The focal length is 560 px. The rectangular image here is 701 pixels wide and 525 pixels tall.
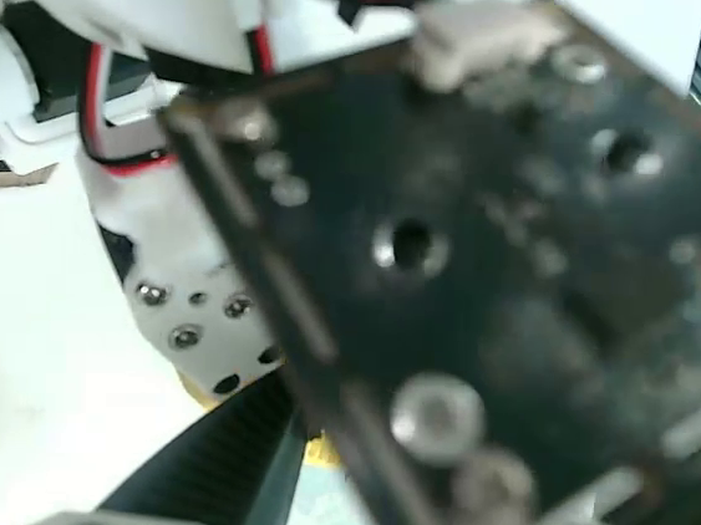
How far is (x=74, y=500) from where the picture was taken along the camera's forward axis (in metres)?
0.264

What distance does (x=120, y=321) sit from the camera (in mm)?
271

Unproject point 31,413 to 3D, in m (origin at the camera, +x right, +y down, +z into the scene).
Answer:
(-0.142, 0.068, 0.252)

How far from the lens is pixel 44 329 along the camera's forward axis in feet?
0.830

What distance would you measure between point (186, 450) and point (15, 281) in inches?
7.70

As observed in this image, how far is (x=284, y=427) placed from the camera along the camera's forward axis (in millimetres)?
104

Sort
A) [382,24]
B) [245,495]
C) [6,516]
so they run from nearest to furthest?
[245,495] → [6,516] → [382,24]

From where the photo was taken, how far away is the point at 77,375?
262mm

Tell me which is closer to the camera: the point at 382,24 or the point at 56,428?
the point at 56,428

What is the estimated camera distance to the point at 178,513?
80mm

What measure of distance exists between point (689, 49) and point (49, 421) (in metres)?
0.598

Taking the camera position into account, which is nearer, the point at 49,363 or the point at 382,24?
the point at 49,363

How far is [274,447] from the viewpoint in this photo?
0.322ft

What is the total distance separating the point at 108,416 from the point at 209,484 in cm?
20.9

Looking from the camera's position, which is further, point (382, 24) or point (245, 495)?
point (382, 24)

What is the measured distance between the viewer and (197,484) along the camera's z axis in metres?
0.086

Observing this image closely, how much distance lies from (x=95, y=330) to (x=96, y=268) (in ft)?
0.096

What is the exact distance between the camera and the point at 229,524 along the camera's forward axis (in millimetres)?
79

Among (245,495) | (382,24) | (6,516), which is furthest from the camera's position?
(382,24)

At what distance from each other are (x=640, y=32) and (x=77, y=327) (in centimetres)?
49.3

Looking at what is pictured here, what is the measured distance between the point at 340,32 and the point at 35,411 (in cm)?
25.4

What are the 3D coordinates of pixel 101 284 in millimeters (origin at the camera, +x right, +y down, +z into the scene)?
(-117, 10, 265)

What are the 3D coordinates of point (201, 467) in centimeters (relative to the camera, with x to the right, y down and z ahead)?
(-2.4, 3.3, 9.0)
